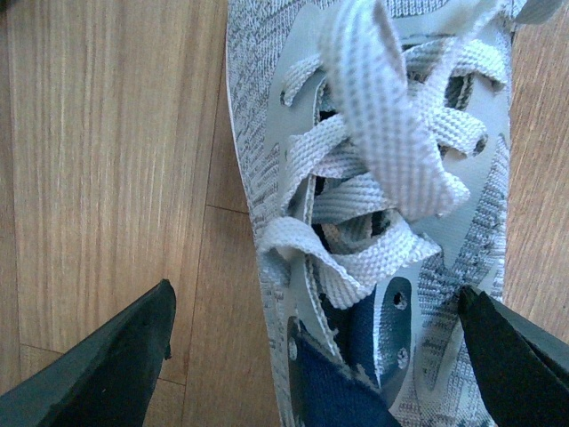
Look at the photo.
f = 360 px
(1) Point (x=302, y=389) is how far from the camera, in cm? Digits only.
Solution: 6.4
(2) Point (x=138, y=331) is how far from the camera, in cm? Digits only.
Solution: 7.8
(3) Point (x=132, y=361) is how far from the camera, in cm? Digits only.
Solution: 7.6
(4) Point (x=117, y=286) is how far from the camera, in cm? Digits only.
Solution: 18.5
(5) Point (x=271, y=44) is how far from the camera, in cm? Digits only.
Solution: 9.4
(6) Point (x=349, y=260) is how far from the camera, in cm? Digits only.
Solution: 6.9
